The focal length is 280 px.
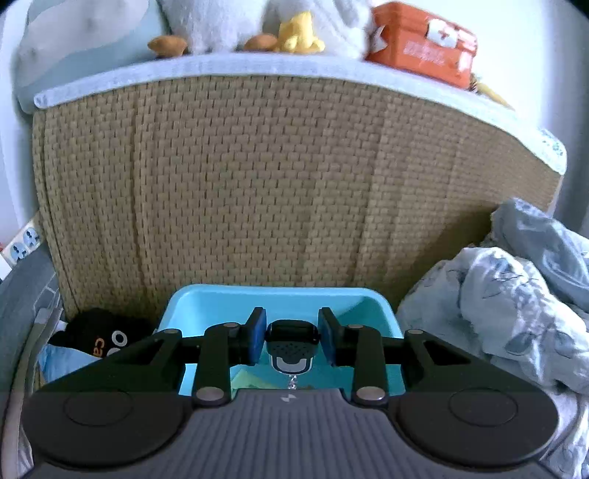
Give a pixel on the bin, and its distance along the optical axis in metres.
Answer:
(280, 293), 0.325 metres

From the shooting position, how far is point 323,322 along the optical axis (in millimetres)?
122

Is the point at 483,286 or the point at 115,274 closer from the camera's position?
the point at 483,286

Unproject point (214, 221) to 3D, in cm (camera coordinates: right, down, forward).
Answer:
(-10.7, -3.5, 37.4)

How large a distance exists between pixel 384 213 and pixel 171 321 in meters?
0.333

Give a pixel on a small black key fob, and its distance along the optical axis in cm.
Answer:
(293, 348), 13.0 cm

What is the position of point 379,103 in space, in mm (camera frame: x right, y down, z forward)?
(122, -198, 330)

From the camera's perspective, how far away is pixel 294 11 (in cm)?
29.8

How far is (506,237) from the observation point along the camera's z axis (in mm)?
350

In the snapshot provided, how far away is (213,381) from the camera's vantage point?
2.55 inches

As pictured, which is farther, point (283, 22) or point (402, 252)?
point (402, 252)

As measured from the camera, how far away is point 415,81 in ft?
1.042

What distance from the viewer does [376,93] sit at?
32.2 cm

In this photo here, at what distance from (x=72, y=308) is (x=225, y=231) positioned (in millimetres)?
341

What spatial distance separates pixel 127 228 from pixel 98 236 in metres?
0.058

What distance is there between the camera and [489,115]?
0.353 m

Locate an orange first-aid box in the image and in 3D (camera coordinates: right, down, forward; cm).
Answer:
[420, 44], at (20.7, -32.4, 31.7)

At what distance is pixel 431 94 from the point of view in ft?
1.075

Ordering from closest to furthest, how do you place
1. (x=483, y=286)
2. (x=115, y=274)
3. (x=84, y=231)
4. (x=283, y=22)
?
(x=483, y=286), (x=283, y=22), (x=84, y=231), (x=115, y=274)

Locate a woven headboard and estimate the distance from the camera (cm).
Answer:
(258, 184), 36.3 cm

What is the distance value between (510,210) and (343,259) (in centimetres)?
31.1
